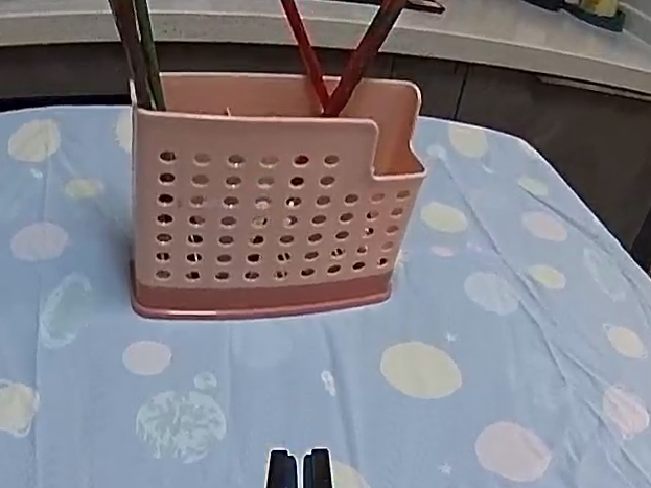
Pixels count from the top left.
camera to the pink utensil basket located at <265, 208> distance pls
(in cm) No need to be exact. 38
Looking at the picture, what's the actual width of the pink utensil basket located at <265, 208>? (in cm) No need to be exact. 18
